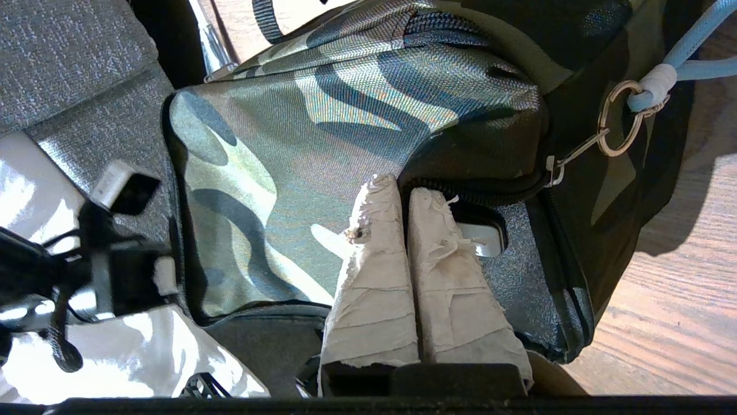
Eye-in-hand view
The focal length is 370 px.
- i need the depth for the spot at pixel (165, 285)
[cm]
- Roughly 30.2 cm.
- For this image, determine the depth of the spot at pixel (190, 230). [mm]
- Its depth is about 281 mm.
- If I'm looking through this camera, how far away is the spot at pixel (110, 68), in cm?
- Maybe 54.1 cm.
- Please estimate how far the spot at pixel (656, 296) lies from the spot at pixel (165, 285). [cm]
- ~42.6 cm
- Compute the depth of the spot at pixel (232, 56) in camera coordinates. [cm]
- 62.1 cm or so.
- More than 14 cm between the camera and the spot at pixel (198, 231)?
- Yes
